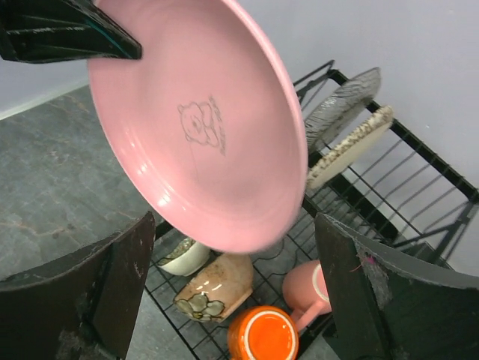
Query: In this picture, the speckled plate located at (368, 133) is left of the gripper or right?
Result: right
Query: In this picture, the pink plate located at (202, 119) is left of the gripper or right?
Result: left
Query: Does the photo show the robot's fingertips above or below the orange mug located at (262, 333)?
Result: above
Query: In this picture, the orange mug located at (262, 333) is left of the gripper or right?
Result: right
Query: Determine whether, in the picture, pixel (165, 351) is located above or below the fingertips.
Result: below
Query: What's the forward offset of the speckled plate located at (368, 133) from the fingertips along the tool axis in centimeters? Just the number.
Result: 16
